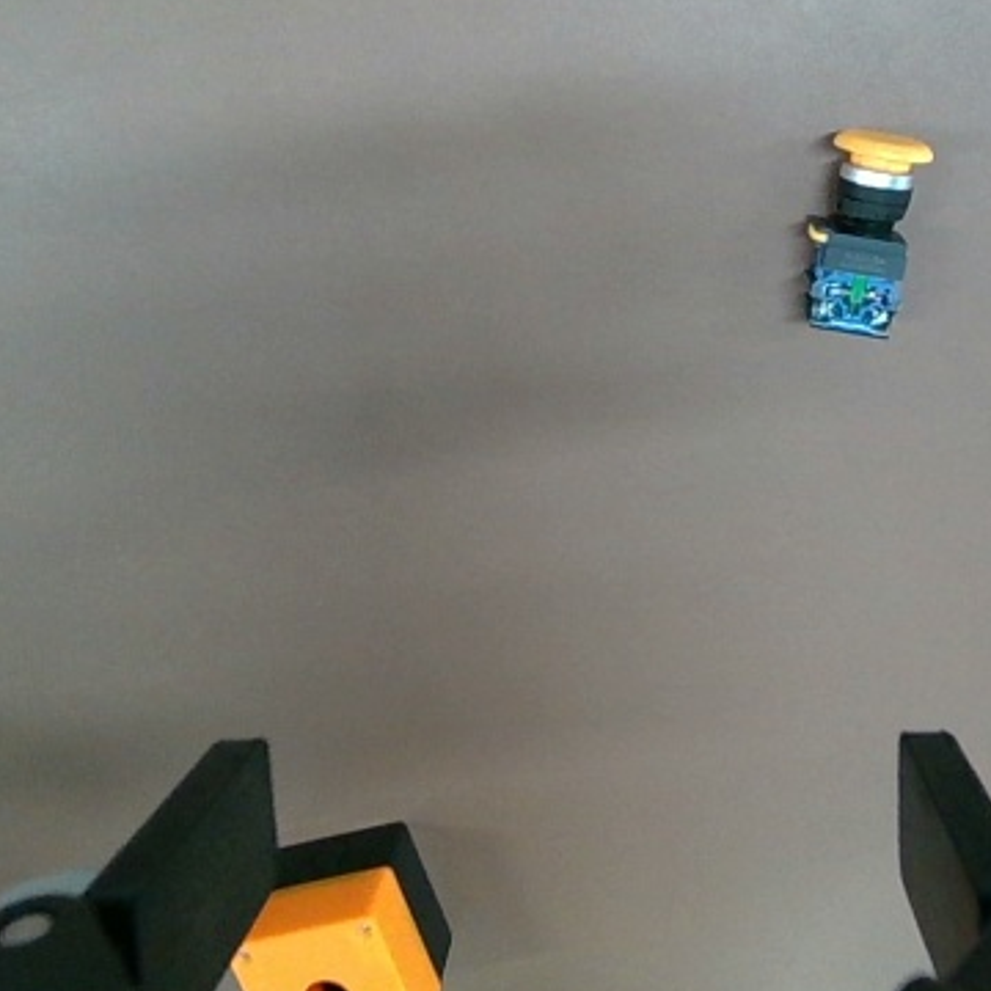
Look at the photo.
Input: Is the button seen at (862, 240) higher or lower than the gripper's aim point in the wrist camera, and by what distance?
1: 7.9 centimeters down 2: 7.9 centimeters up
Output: 2
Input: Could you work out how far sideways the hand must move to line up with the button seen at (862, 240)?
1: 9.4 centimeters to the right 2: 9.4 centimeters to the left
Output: 1
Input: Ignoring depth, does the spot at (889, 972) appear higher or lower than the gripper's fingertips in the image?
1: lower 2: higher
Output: 1
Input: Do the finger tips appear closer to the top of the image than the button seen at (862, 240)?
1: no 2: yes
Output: 1
